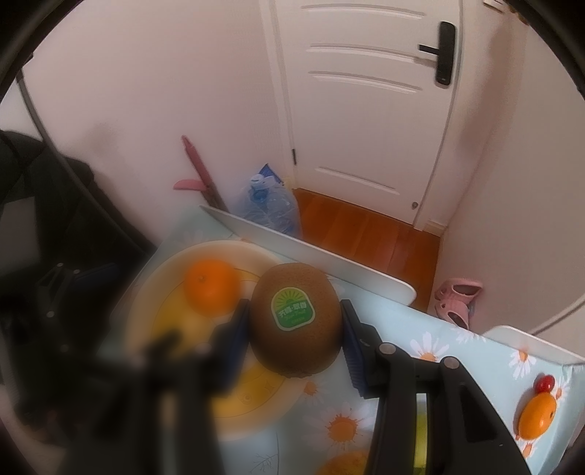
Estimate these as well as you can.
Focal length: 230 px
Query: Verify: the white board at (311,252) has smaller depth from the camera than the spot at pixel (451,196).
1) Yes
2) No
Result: 1)
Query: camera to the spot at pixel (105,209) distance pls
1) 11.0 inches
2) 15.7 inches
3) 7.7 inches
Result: 2)
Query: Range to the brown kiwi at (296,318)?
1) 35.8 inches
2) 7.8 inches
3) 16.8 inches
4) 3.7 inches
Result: 4)
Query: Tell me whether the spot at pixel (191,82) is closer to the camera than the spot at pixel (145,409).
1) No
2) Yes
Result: 1)
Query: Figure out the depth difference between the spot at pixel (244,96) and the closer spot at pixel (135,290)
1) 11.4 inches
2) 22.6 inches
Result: 2)
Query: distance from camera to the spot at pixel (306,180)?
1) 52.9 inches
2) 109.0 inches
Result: 1)
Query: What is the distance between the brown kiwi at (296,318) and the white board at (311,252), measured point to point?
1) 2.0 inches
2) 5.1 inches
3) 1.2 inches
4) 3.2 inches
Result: 2)
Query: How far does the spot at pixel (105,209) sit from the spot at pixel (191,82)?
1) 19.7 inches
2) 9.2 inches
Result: 1)
